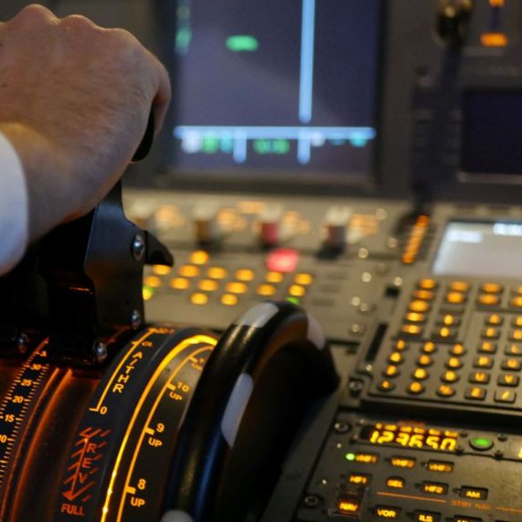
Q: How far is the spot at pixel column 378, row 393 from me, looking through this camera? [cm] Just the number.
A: 113.9
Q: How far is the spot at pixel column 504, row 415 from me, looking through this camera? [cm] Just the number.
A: 108.9
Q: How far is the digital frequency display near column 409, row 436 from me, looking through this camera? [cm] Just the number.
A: 109.0
